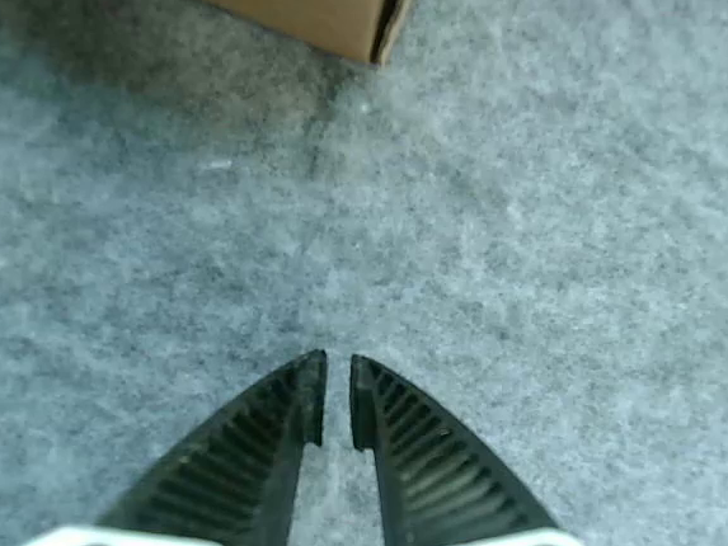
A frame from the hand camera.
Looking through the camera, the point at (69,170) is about 12.7 cm away.
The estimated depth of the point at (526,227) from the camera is 13.4 cm.
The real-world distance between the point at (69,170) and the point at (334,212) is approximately 5.9 cm.
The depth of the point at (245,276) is 12.9 cm.
